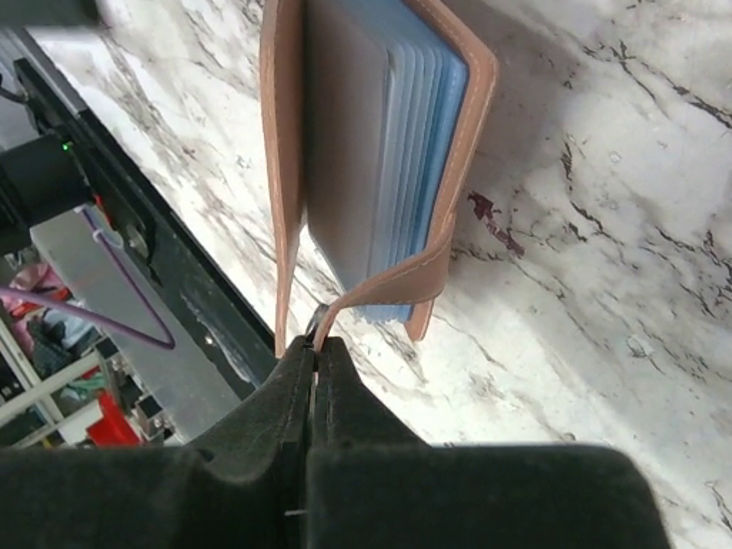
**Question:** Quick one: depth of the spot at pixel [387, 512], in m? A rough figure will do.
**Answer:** 0.03 metres.

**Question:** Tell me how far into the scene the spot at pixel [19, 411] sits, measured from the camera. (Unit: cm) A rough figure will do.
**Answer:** 193 centimetres.

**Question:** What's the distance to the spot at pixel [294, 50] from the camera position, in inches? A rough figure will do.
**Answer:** 6 inches.

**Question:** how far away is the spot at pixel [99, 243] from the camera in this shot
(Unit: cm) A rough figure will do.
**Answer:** 57 centimetres.

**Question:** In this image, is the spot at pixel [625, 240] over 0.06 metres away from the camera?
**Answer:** Yes.

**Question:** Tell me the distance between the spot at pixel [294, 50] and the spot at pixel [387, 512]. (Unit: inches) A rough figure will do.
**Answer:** 6 inches.

